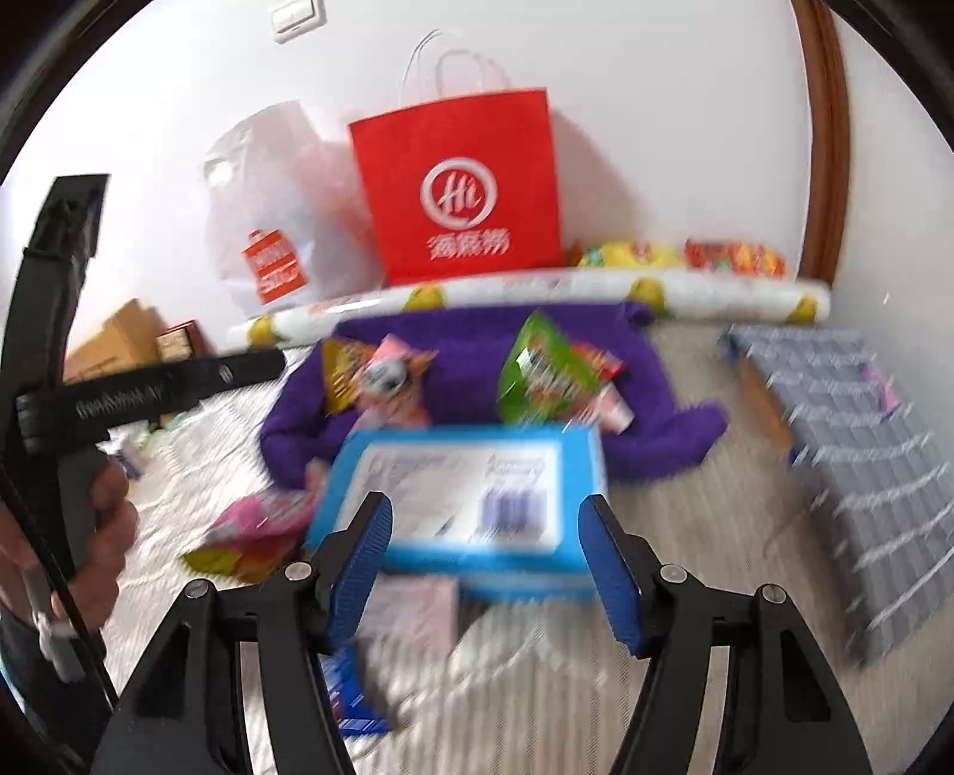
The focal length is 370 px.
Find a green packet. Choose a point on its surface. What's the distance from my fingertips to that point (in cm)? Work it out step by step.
Where the fingertips would meet: pixel (487, 506), depth: about 12.9 cm
Green packet: pixel (544, 383), depth: about 24.2 cm
Ahead = object depth - fingertip depth = 24.2 - 12.9 = 11.3 cm
Right of the fingertips: about 3.9 cm
Down from the fingertips: about -5.1 cm
Straight-line distance = sqrt(ahead^2 + right^2 + down^2) = sqrt(11.3^2 + 3.9^2 + (-5.1)^2) = 13.0 cm
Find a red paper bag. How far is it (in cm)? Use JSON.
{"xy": [458, 176], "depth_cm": 35.0}
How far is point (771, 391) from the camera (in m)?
0.243
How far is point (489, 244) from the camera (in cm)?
40.7
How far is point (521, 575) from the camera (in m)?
0.159
